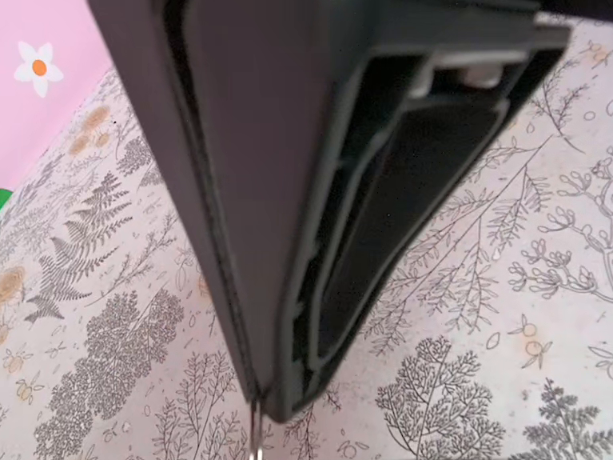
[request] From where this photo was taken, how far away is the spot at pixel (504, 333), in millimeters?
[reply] 268 mm
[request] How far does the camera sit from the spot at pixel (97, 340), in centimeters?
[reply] 38.1 cm
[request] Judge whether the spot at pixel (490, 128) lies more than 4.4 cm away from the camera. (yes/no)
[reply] yes
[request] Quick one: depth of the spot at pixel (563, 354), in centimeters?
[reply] 25.3 cm
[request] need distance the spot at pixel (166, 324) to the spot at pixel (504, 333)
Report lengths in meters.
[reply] 0.214 m
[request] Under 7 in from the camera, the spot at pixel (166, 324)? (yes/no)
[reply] no
